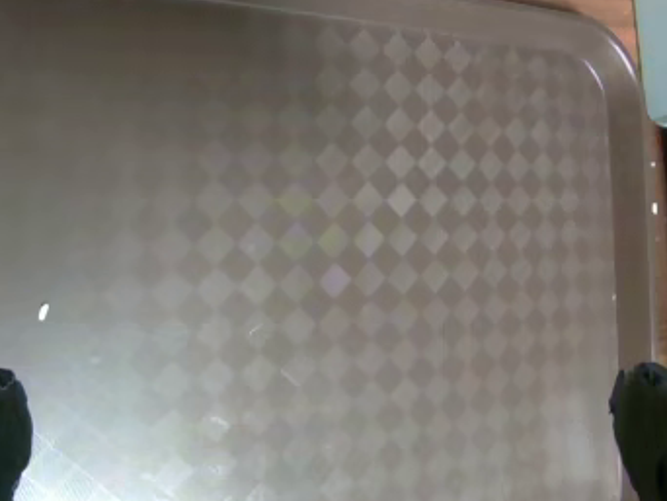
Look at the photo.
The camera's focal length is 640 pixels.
What distance is the brown tray at (293, 166) from the camera at?
[A] 0.276m
[B] 0.655m
[C] 1.009m
[D] 0.425m
-> [A]
By how much, and which way, is the brown tray at (293, 166) off to the side of the gripper?
-> left: 0.010m
